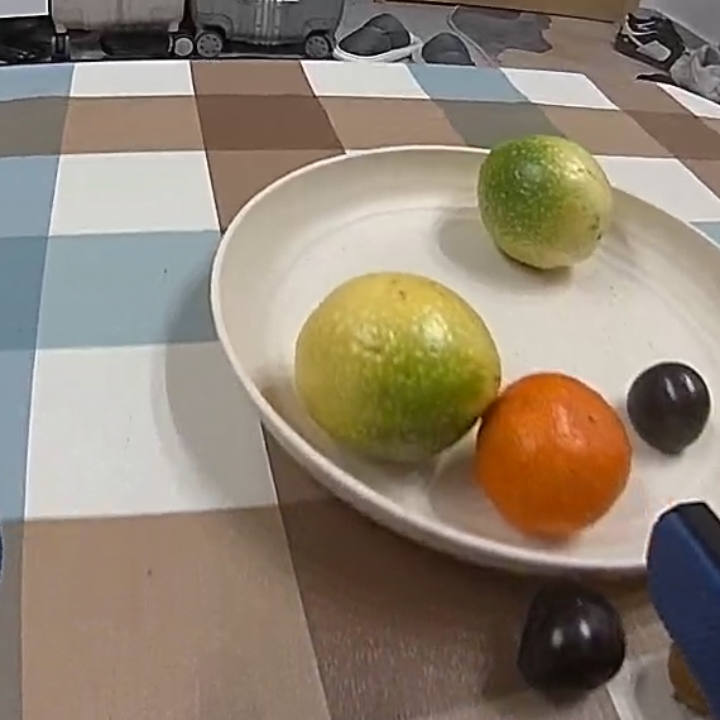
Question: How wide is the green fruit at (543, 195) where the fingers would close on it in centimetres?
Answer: 4.9

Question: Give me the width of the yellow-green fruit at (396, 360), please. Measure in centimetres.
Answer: 4.7

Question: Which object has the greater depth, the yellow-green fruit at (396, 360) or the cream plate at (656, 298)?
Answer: cream plate

